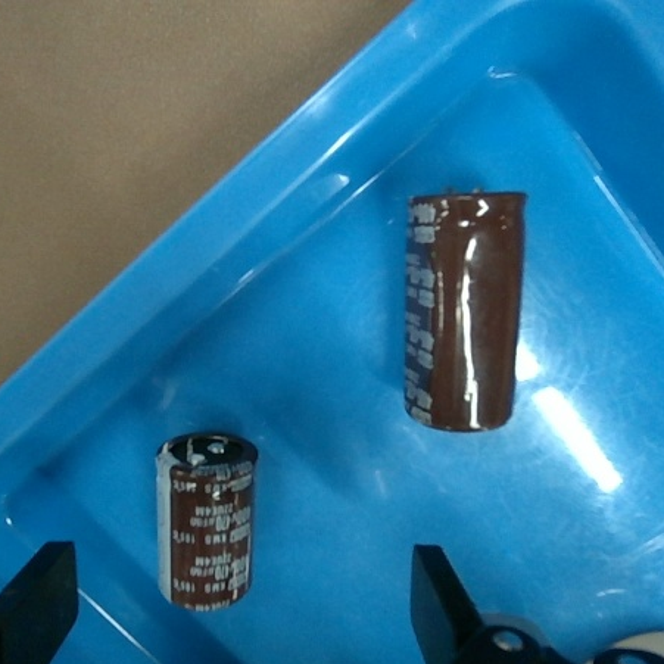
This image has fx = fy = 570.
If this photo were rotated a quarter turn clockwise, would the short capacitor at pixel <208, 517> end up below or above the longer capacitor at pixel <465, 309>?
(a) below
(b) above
(b) above

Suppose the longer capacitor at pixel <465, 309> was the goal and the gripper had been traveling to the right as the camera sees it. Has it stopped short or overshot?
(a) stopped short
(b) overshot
(a) stopped short

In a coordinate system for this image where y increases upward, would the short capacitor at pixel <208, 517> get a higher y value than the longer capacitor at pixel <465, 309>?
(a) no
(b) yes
(a) no

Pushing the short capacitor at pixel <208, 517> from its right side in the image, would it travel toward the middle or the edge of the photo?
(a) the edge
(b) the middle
(a) the edge

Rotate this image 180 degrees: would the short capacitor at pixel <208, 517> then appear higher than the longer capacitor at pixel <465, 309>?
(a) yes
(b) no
(a) yes

